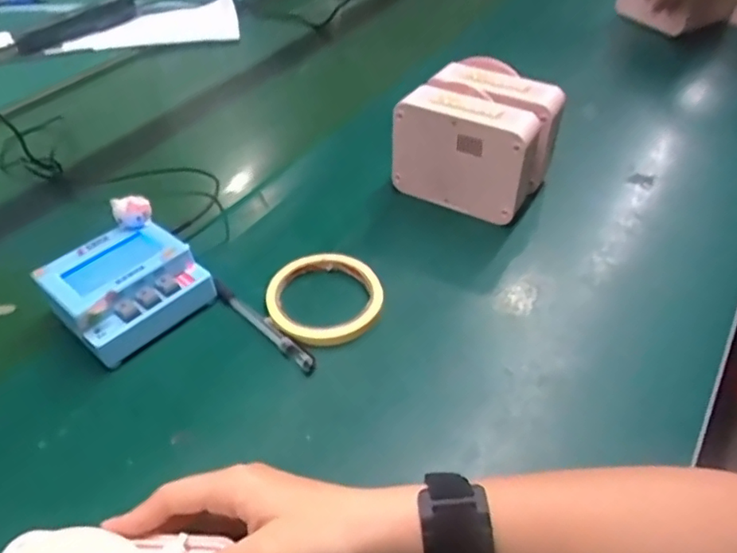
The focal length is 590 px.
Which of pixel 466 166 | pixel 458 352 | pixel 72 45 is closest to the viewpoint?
pixel 458 352

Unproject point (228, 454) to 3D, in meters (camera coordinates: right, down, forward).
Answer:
(-0.093, 0.118, 0.392)

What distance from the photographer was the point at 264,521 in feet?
0.958

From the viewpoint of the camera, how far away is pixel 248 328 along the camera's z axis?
46.5cm

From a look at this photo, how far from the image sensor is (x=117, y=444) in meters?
0.397

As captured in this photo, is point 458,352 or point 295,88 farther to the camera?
point 295,88

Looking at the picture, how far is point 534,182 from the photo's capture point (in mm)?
564

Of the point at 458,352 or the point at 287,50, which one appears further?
the point at 287,50

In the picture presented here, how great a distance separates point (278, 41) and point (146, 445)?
0.744 m

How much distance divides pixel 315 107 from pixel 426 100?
1.731 feet

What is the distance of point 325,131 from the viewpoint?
1.032 m

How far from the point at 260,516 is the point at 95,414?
18.5cm

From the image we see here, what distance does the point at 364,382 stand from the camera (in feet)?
1.418

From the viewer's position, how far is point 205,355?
44.9 cm

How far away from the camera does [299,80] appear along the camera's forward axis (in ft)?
3.295

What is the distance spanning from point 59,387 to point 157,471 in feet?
0.390

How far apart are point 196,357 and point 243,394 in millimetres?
54

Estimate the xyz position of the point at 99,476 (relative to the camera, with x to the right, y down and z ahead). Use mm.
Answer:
(-175, 129, 384)

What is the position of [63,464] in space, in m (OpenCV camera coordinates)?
(-0.203, 0.125, 0.393)

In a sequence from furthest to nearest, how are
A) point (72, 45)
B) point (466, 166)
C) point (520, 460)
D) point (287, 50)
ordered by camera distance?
point (287, 50)
point (72, 45)
point (466, 166)
point (520, 460)

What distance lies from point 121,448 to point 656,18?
0.961m

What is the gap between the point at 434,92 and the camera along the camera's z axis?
1.749 feet

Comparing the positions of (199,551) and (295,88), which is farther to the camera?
(295,88)
